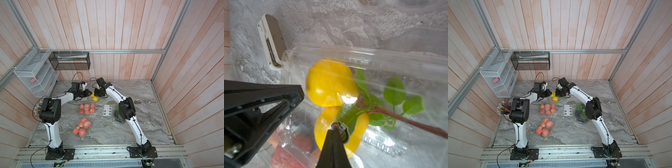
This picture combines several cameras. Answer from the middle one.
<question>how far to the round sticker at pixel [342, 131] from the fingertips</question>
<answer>9 mm</answer>
